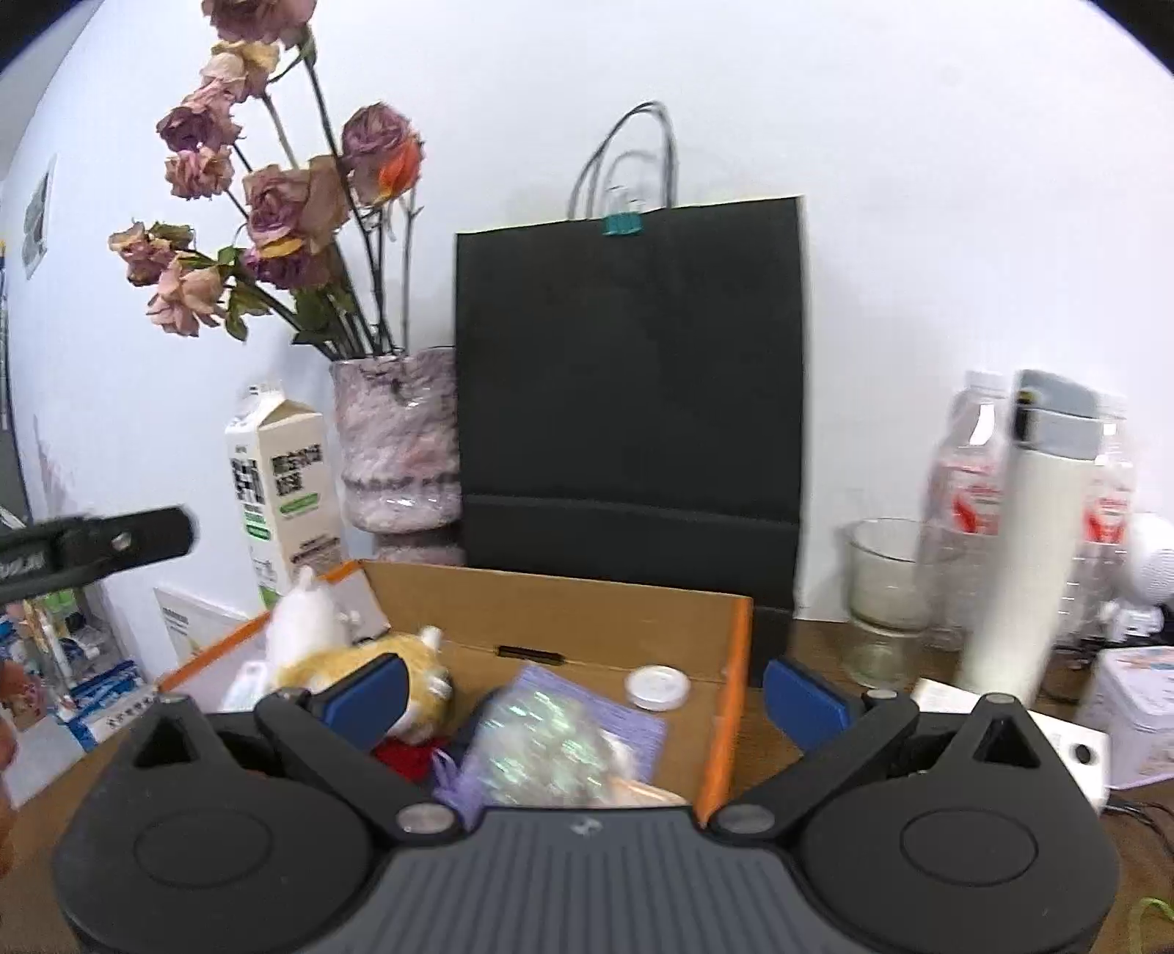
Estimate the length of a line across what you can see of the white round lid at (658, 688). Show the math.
Real size ≈ 4.5 cm
Opposite edges: (625, 688), (690, 688)
Apparent size = 690 − 625 = 65 px
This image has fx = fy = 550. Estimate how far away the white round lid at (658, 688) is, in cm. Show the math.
Depth = focal length × real size / apparent size = 550 × 4.5 / 65 = 38.1 cm
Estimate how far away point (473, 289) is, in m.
0.363
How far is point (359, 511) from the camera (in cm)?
43.5
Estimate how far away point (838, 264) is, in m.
0.360
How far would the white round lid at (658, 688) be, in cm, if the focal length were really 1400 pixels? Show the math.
Depth = focal length × real size / apparent size = 1400 × 4.5 / 65 = 96.9 cm
